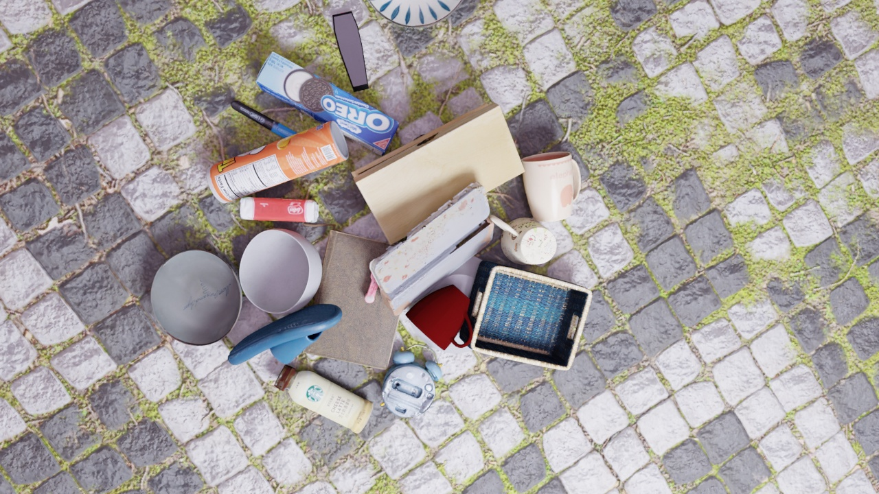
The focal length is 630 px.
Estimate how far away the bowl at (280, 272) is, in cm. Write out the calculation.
Opposite edges: (280, 228), (280, 315)
Real span across the line of sight ~ 13.8 cm
Apparent span = 315 - 228 = 87 px
Depth = focal length * real span / apparent span = 630 * 13.8 / 87 = 99.9 cm
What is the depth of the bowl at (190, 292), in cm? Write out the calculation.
Opposite edges: (196, 250), (196, 345)
Real span across the line of sight ~ 15.2 cm
Apparent span = 345 - 250 = 95 px
Depth = focal length * real span / apparent span = 630 * 15.2 / 95 = 100.8 cm
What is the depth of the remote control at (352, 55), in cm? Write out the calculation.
Opposite edges: (342, 12), (360, 90)
Real span across the line of sight ~ 13.0 cm
Apparent span = sqrt((360 - 342)**2 + (90 - 12)**2) = 80 px
Depth = focal length * real span / apparent span = 630 * 13.0 / 80 = 102.4 cm
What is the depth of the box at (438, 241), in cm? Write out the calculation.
Opposite edges: (379, 291), (489, 206)
Real span across the line of sight ~ 21.7 cm
Apparent span = sqrt((489 - 379)**2 + (291 - 206)**2) = 139 px
Depth = focal length * real span / apparent span = 630 * 21.7 / 139 = 98.4 cm
